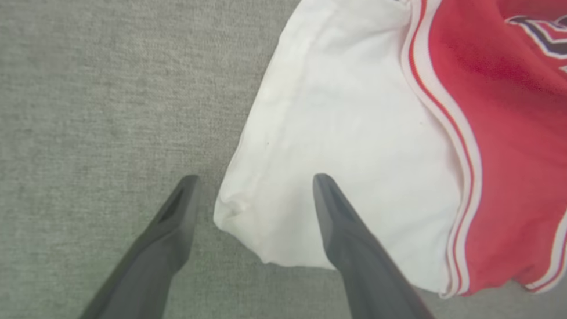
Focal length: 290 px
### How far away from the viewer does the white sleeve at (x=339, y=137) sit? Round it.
Close to 14 centimeters.

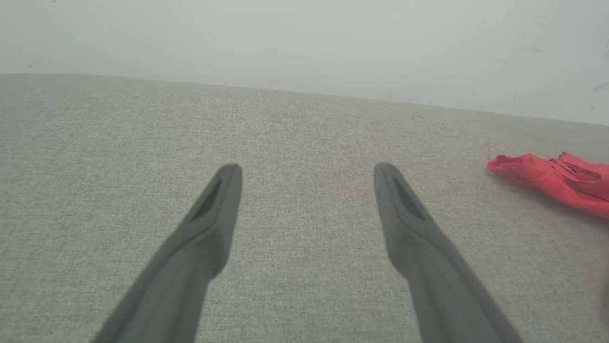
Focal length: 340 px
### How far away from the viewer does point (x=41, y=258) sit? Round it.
Close to 20 centimeters.

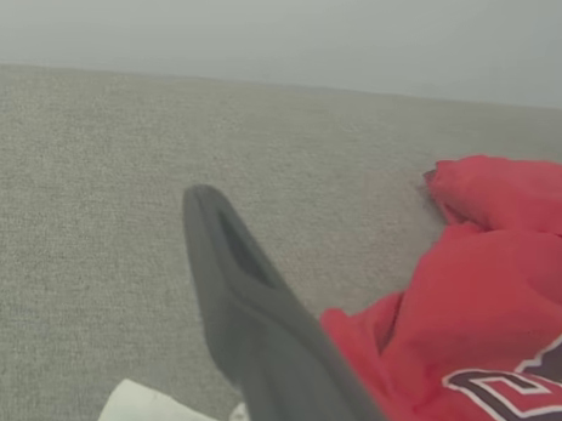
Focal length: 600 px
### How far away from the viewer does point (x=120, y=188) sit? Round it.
Close to 31 centimeters.

